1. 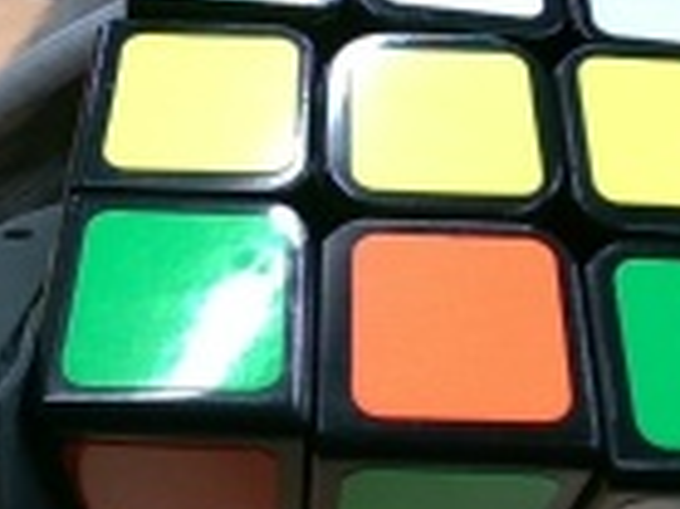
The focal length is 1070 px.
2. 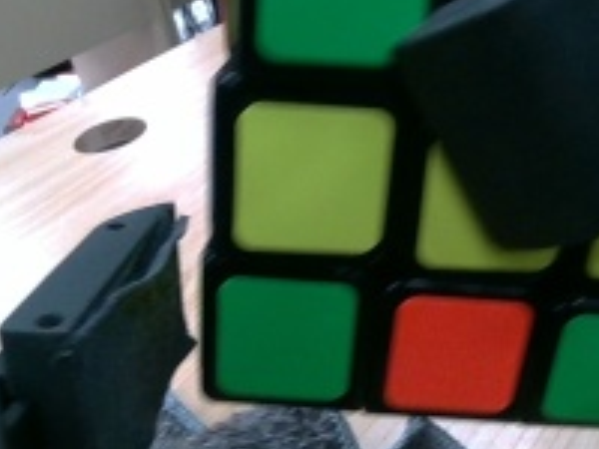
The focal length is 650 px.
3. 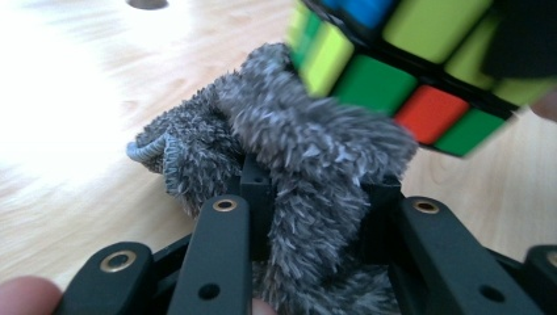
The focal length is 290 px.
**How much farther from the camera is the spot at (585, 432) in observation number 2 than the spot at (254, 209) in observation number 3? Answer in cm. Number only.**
12

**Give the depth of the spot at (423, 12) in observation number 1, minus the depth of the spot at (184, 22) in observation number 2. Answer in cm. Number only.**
-188

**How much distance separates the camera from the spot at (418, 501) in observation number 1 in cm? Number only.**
7

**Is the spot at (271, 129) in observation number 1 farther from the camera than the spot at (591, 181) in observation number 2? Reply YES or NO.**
YES

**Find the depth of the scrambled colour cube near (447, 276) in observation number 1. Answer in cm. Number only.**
7

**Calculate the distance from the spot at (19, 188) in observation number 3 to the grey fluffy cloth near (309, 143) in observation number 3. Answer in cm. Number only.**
18

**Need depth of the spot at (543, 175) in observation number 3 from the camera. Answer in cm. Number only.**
25

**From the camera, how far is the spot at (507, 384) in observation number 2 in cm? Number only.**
6

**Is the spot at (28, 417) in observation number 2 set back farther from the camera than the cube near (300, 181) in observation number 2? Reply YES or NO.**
YES

